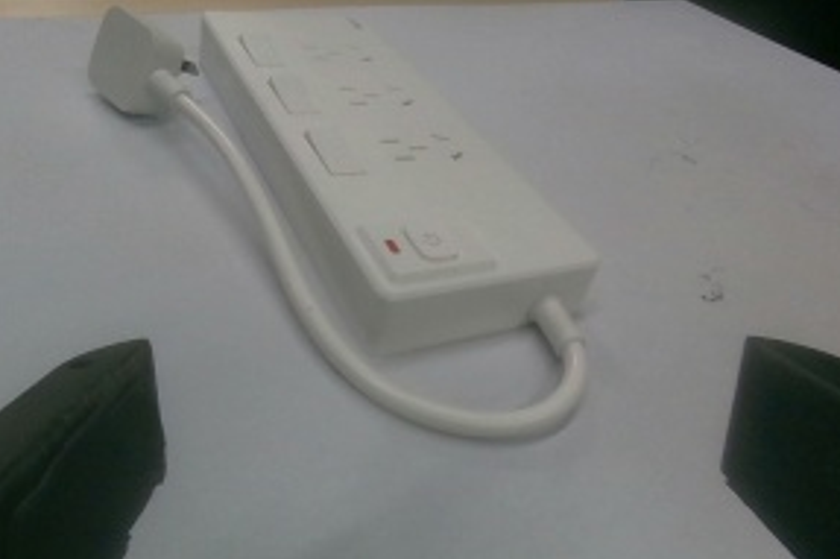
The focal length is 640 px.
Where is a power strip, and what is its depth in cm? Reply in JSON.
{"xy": [443, 247], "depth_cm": 20.1}
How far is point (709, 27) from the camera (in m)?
0.567
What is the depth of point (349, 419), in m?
0.179
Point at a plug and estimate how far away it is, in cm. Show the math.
Pixel: (133, 54)
Edge pixels: (109, 100), (152, 30)
Size in the image = √((152 - 109)² + (100 - 30)²) = 82 px
Actual size ≈ 3.5 cm
Depth = focal length × actual size / size in the image = 640 × 3.5 / 82 = 27.3 cm
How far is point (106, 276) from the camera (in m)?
0.203
